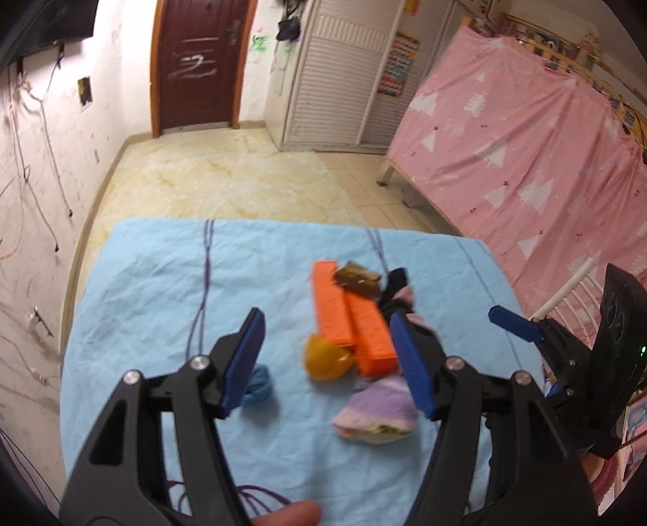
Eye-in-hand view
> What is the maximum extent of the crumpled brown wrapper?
0.046 meters.
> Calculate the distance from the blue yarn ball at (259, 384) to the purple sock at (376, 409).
0.083 meters.
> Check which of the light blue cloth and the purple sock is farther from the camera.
The light blue cloth.
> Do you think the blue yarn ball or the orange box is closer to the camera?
The blue yarn ball.
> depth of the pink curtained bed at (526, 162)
0.981 meters.
